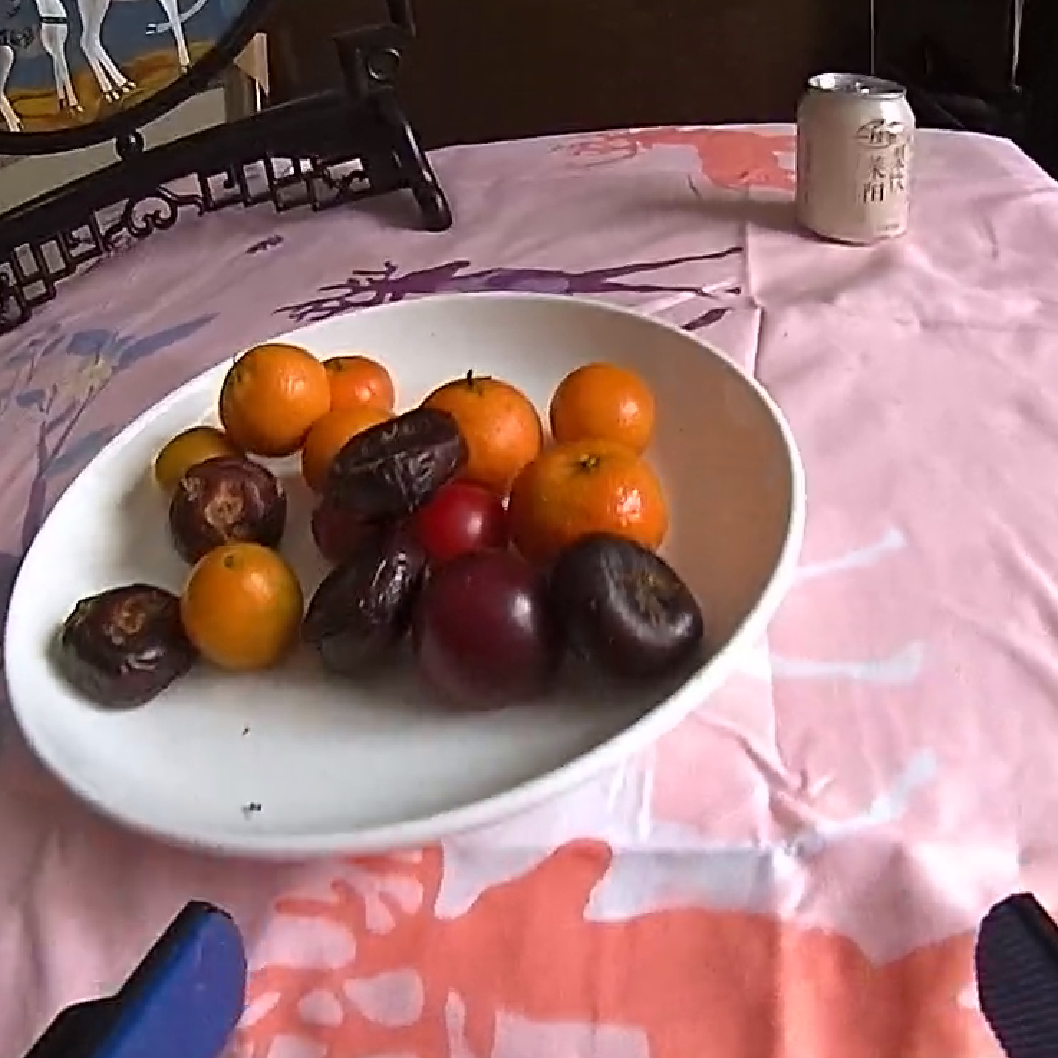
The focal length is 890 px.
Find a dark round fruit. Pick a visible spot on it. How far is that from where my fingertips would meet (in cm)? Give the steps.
Where the fingertips would meet: pixel (624, 900), depth: about 12.9 cm
Dark round fruit: pixel (625, 609), depth: about 21.1 cm
Ahead = object depth - fingertip depth = 21.1 - 12.9 = 8.2 cm
Right of the fingertips: about 0.1 cm
Down from the fingertips: about -4.8 cm
Straight-line distance = sqrt(ahead^2 + right^2 + down^2) = sqrt(8.2^2 + 0.1^2 + (-4.8)^2) = 9.5 cm
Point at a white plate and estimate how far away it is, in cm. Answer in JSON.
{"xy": [289, 758], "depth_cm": 22.6}
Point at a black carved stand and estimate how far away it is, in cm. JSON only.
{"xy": [345, 142], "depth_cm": 50.6}
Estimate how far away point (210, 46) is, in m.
0.423
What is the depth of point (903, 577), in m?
0.258
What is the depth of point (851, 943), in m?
0.184
